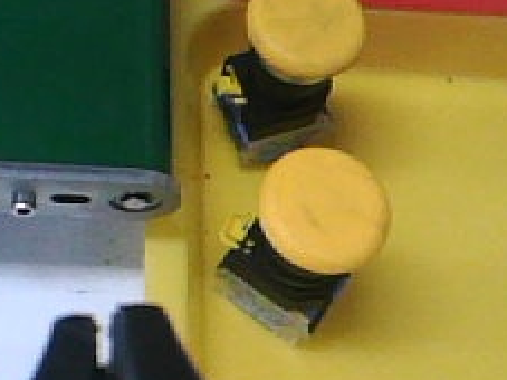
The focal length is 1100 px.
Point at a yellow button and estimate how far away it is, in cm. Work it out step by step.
Pixel: (324, 213)
Endpoints: (260, 211), (389, 211)
Size in pixels = 389 - 260 = 129 px
Actual size ~ 3.6 cm
Depth = focal length * actual size / size in pixels = 1100 * 3.6 / 129 = 30.7 cm
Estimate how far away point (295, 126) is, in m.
0.376
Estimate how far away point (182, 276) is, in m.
0.352
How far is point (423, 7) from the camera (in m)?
0.397
